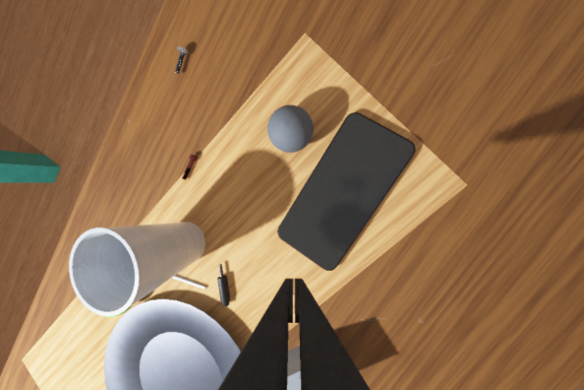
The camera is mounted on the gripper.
I want to point straight at the plate located at (165, 365). In my camera view, up or down?

down

Is the phone located at (345, 190) positioned to the left or right of the gripper in this frame?

right

In this image, is the ball located at (290, 128) less than 73 millimetres from the tips of the fingers?

Nope.

How far in front of the end effector tip, along its axis, is the plate located at (165, 365)? Use mm. Digits only.

109

Relative to the gripper's current aim, how far over and up or down is the bolt located at (190, 165)? Use mm. Digits only. Positive means right and down.

-116, -29

